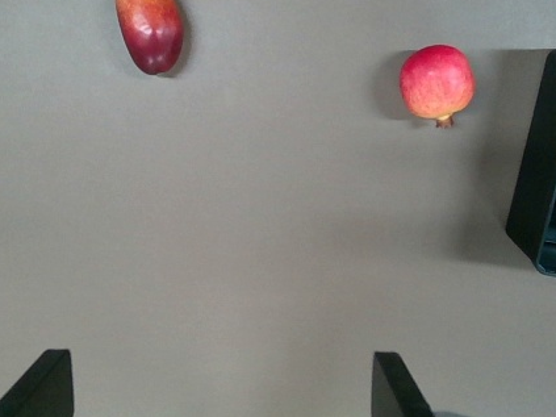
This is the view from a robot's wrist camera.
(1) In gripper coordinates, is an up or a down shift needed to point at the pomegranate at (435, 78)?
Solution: up
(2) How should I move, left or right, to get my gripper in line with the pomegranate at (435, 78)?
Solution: right
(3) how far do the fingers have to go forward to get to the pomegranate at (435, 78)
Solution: around 36.5cm
